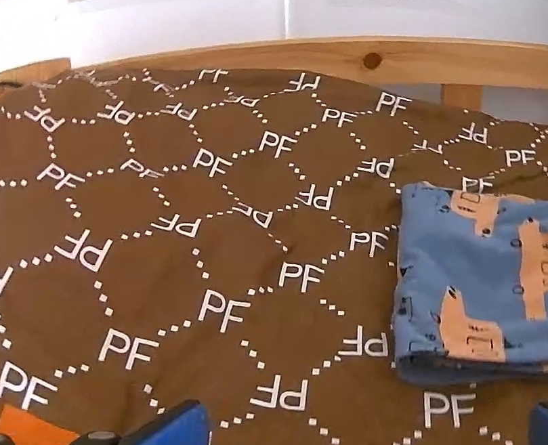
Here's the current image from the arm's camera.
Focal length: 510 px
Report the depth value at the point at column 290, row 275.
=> About 363 mm.
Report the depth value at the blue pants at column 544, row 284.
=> About 302 mm.
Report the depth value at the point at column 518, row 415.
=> About 247 mm.
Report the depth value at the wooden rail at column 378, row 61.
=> About 529 mm.
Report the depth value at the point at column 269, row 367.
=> About 298 mm.
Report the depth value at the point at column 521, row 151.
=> About 475 mm.
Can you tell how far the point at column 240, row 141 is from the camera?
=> About 462 mm.
